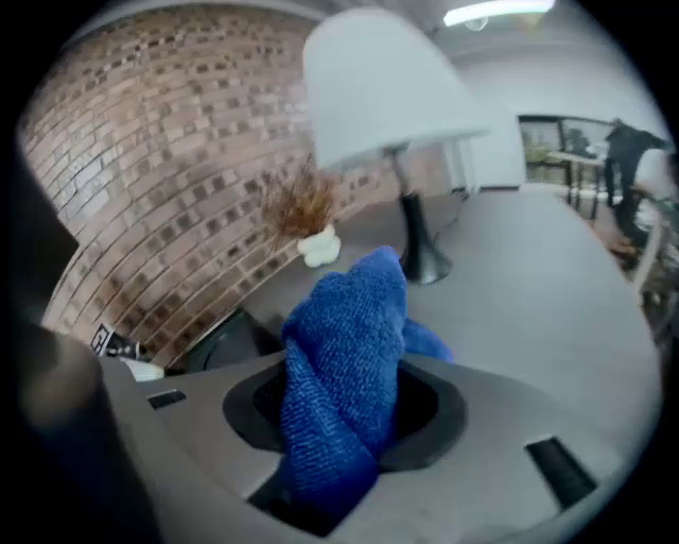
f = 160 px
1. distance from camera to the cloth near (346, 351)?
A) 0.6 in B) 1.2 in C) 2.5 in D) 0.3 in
C
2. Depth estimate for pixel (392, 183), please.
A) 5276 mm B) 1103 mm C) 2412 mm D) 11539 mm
B
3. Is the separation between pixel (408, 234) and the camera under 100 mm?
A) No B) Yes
A
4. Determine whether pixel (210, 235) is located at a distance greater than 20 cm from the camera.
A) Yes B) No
A
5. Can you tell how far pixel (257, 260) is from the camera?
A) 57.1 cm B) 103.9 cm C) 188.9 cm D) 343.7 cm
A
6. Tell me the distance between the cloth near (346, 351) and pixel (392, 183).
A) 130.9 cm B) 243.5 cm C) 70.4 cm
A
